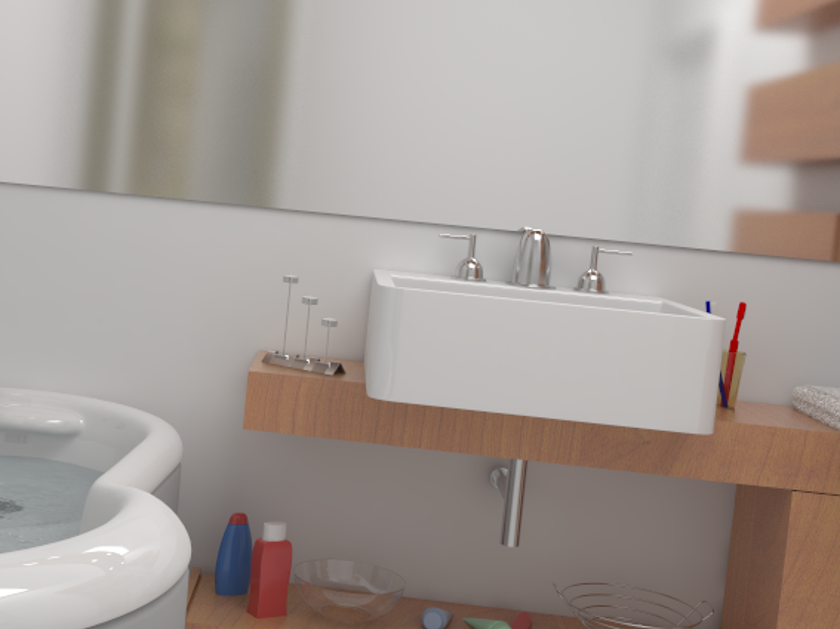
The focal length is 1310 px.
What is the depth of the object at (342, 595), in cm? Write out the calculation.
Endpoints: (292, 575), (402, 594)
Real size ≈ 24.4 cm
Size in pixels = √((402 − 292)² + (594 − 575)²) = 112 px
Distance from the camera = focal length × real size / size in pixels = 1310 × 24.4 / 112 = 285.4 cm
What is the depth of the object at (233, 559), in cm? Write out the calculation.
Endpoints: (237, 512), (231, 595)
Real size ≈ 18.6 cm
Size in pixels = √((237 − 231)² + (595 − 512)²) = 83 px
Distance from the camera = focal length × real size / size in pixels = 1310 × 18.6 / 83 = 293.6 cm
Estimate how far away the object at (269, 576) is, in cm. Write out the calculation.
Endpoints: (274, 521), (266, 618)
Real size ≈ 21.0 cm
Size in pixels = √((274 − 266)² + (618 − 521)²) = 97 px
Distance from the camera = focal length × real size / size in pixels = 1310 × 21.0 / 97 = 283.6 cm
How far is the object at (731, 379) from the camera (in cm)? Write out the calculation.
Endpoints: (734, 351), (724, 408)
Real size ≈ 12.4 cm
Size in pixels = √((734 − 724)² + (408 − 351)²) = 58 px
Distance from the camera = focal length × real size / size in pixels = 1310 × 12.4 / 58 = 280.1 cm
